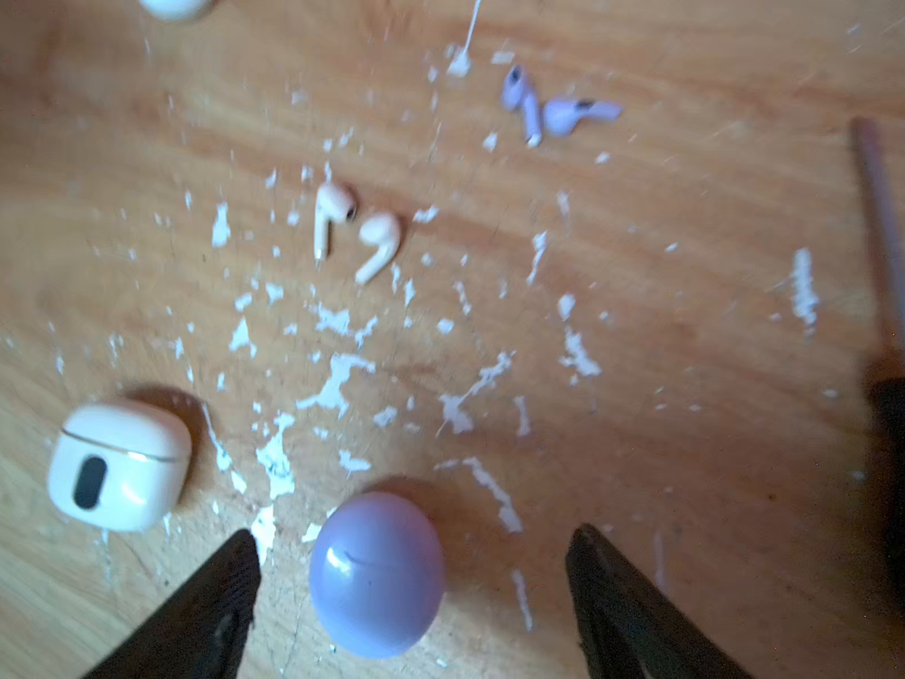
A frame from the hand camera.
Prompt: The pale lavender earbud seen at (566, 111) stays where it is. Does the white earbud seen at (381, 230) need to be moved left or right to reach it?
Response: right

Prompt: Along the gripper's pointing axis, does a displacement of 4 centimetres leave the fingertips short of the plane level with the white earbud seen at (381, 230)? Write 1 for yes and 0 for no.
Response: 1

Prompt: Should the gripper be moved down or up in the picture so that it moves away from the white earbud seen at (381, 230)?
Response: down

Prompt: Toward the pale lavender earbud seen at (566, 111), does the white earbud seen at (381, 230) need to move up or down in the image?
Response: up

